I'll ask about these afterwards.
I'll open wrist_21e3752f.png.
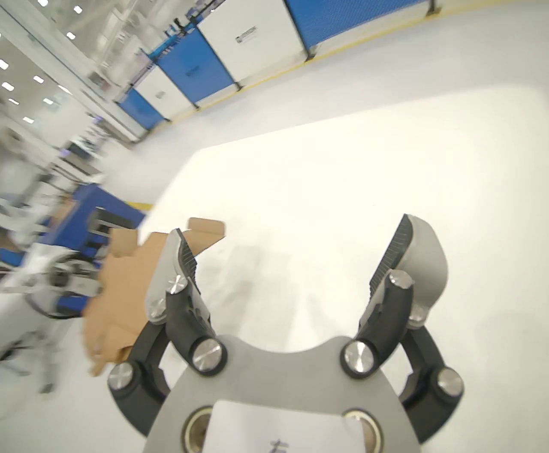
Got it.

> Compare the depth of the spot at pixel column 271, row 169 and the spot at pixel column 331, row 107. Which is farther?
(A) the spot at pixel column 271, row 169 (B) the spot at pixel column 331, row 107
B
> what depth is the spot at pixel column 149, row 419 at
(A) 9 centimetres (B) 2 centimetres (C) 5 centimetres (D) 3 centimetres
C
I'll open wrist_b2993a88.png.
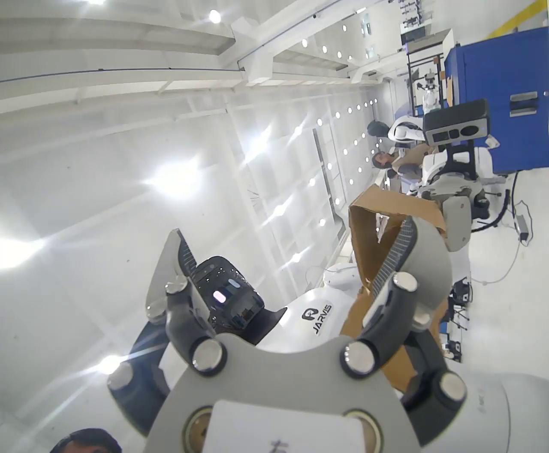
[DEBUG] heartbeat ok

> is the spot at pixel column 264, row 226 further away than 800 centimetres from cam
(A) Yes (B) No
B
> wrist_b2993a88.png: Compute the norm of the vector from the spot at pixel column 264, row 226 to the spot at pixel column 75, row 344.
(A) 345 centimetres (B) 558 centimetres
A
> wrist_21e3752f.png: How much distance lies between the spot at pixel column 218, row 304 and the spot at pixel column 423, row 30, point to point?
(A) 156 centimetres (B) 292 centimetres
B
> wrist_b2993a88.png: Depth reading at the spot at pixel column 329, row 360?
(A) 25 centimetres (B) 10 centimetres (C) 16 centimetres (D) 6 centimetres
D
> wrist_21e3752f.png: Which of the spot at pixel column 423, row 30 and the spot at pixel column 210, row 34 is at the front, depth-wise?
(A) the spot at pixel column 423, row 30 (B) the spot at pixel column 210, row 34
A
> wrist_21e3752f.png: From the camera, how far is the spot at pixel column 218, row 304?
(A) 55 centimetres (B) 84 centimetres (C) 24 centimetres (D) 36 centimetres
D
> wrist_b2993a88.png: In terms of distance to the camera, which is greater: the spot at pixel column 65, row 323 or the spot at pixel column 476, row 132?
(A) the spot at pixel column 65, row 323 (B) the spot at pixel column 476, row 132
A
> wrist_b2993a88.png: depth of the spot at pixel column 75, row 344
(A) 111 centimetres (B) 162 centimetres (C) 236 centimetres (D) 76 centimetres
C
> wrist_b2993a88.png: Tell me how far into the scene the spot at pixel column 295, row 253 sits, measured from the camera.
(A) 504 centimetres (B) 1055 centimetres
A
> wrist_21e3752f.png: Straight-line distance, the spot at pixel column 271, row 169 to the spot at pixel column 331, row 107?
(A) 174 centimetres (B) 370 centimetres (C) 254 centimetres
A
